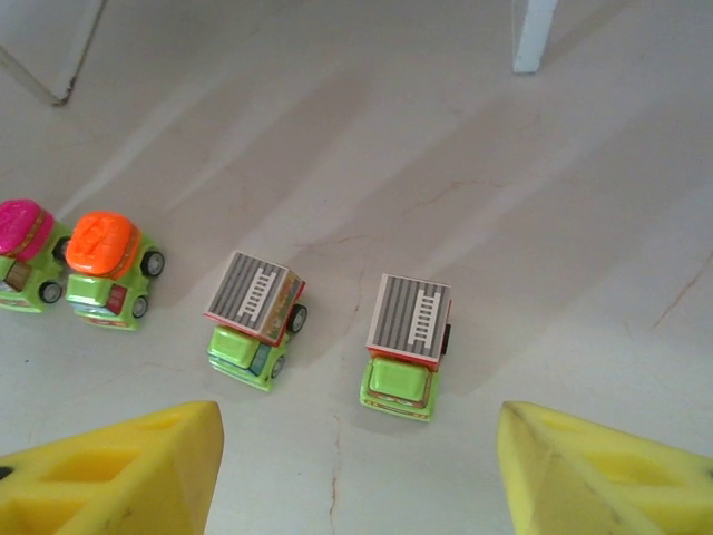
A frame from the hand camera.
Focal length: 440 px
Question: Does moving the car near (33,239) a short way to the left in the image take it farther from the grey-striped roof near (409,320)?
Answer: Yes.

Question: Would a sideways shift to the camera's left take the gripper away from or toward the car?
Answer: Toward.

